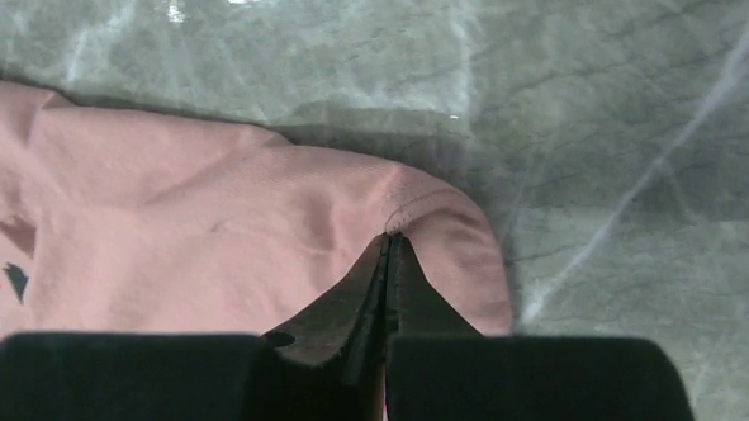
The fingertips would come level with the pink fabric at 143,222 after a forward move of 0.042 metres.
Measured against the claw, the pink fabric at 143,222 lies left.
